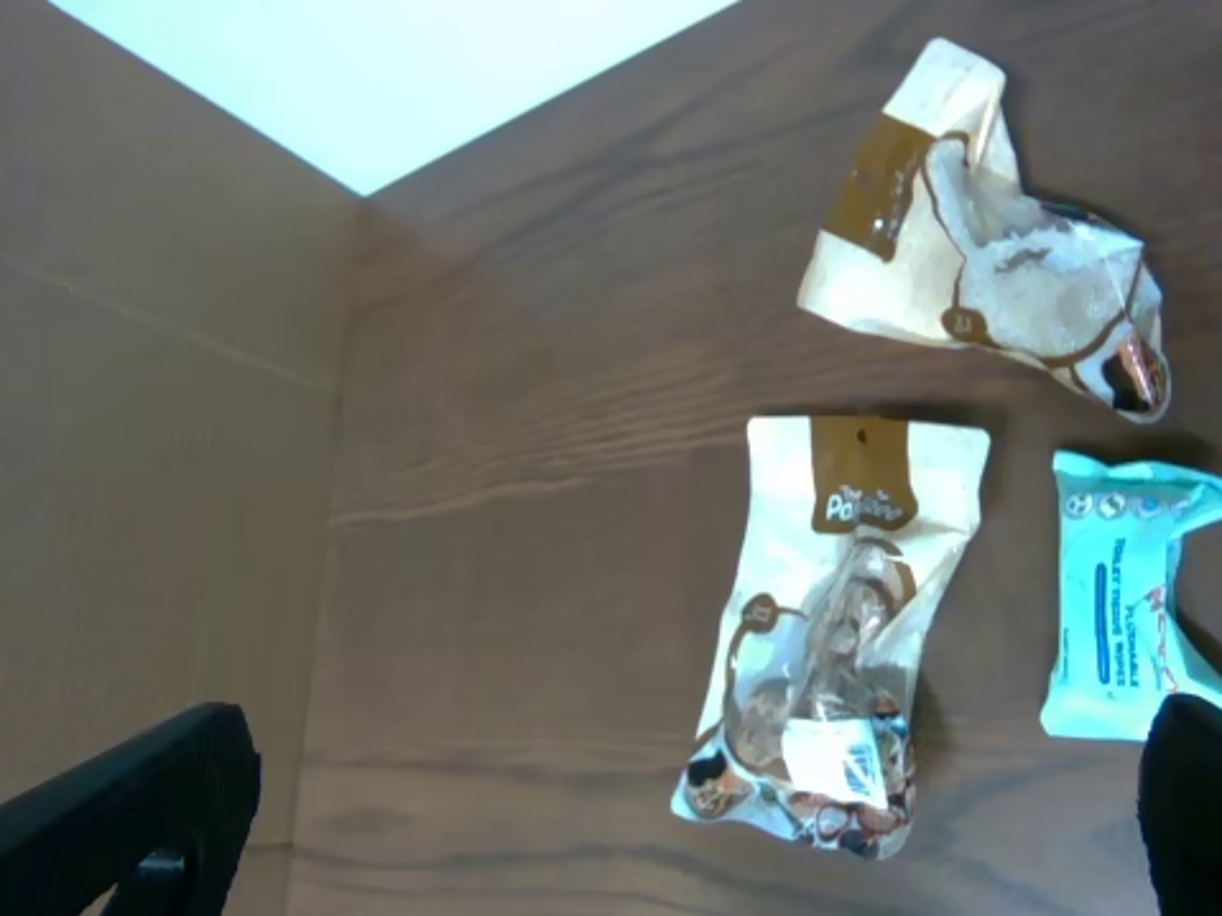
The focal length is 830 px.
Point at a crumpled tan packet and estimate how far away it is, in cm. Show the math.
Pixel: (986, 243)
Endpoints: (849, 168), (1150, 269)
Size in pixels = √((1150 - 849)² + (269 - 168)²) = 317 px
Real size ≈ 16.1 cm
Distance from the camera = focal length × real size / size in pixels = 830 × 16.1 / 317 = 42.2 cm
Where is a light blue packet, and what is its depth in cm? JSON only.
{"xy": [1131, 600], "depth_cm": 33.3}
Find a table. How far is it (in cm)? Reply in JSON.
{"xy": [463, 384], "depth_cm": 66.9}
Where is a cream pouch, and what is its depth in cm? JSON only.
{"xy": [830, 636], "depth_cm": 42.0}
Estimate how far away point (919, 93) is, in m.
0.423
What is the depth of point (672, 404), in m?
0.549
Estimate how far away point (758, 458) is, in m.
0.491
